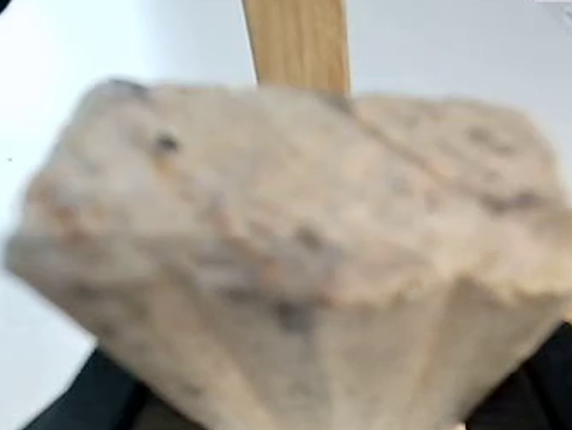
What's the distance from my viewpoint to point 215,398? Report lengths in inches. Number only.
2.6
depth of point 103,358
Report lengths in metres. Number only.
0.067
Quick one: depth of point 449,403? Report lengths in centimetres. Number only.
6.9
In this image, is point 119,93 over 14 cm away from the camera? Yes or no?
No
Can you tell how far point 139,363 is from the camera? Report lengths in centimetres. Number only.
6.0
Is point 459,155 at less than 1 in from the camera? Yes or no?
No
